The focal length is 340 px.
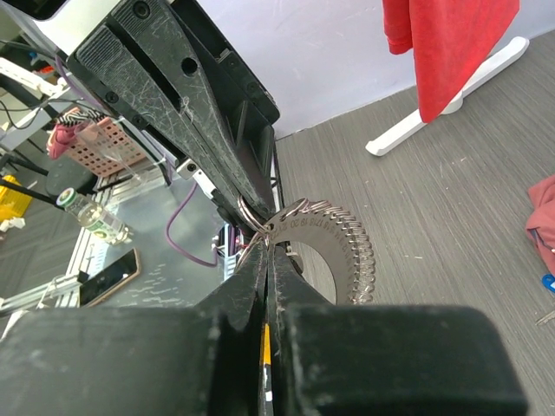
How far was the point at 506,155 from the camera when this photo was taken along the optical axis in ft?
1.822

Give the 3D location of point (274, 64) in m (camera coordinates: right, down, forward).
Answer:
(0.004, -0.322, 0.742)

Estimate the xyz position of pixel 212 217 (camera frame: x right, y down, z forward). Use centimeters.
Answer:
(-13.3, 1.2, 75.6)

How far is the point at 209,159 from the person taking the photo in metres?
0.162

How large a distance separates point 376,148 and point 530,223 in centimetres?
28.6

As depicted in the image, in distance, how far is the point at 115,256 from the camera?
81.4cm

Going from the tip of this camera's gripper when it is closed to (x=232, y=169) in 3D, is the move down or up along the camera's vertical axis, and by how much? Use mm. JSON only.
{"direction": "up", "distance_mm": 38}

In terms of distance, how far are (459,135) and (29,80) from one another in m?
1.327

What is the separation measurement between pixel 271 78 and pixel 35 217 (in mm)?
2775

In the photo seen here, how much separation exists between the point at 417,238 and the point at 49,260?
2451mm

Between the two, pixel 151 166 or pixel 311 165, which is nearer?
pixel 311 165

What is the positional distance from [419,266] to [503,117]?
12.90 inches

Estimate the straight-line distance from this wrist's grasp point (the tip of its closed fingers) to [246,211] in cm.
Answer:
2.2

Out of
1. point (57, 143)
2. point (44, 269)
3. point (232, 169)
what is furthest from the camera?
point (44, 269)

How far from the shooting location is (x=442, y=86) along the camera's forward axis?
454 millimetres

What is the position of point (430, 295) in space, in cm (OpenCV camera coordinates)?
(22.3, 11.9, 47.8)

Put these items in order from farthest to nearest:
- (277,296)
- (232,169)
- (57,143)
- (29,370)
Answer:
1. (57,143)
2. (232,169)
3. (277,296)
4. (29,370)

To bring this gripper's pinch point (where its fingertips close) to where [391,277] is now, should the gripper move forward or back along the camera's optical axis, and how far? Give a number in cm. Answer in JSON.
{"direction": "forward", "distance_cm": 36.6}

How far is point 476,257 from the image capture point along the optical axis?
1.585 ft

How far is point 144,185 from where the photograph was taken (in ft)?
3.095

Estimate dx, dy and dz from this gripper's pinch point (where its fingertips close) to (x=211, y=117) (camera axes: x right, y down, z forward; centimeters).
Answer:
(-2.7, -6.3, 1.2)

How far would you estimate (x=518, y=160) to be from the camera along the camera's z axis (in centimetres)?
54.2

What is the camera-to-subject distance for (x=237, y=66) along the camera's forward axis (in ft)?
0.627

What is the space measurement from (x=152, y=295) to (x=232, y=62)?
0.606 meters

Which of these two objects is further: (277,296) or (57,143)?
(57,143)

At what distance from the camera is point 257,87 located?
0.658 feet
